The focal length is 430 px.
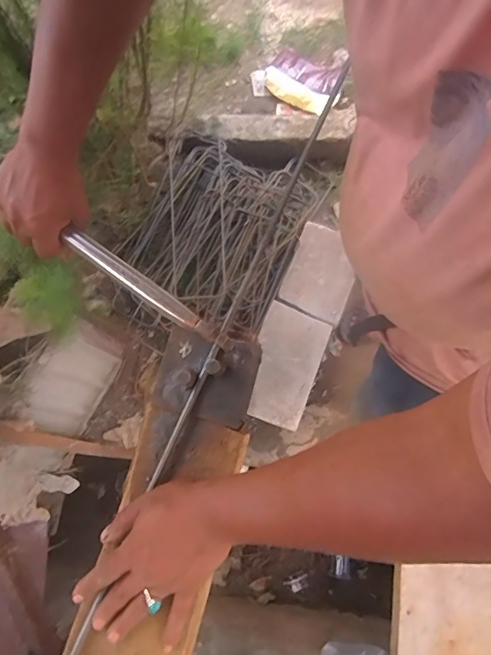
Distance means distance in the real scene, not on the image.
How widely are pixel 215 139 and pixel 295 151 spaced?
9.82 inches

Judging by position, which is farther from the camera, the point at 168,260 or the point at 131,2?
the point at 168,260

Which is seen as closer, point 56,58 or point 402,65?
point 402,65

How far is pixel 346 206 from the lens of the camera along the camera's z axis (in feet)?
1.330

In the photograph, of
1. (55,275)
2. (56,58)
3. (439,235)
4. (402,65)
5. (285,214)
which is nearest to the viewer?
(402,65)

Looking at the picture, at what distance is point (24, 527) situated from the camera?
114.1 cm

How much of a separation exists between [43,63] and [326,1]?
1455mm

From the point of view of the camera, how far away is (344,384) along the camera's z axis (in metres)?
1.337

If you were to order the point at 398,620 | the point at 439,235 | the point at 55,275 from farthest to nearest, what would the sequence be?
1. the point at 398,620
2. the point at 55,275
3. the point at 439,235

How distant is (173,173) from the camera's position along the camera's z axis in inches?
52.74

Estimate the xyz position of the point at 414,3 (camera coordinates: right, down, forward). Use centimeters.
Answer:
(8.7, -16.7, 22.4)

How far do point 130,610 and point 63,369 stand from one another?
2.704 ft

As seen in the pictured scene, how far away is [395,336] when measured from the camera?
1.901ft

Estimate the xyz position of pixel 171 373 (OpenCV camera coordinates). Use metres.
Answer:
(-0.079, 0.049, 0.463)

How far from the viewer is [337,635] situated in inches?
53.47

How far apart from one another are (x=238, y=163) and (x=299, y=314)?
498 mm

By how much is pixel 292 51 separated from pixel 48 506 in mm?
1626

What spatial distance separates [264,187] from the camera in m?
1.338

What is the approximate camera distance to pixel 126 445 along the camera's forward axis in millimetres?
1290

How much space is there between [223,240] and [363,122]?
0.973 metres

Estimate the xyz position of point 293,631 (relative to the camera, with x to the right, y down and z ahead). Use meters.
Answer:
(0.156, 0.988, 1.413)

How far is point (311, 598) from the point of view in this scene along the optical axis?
5.274 feet

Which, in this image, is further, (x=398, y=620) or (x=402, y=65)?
(x=398, y=620)
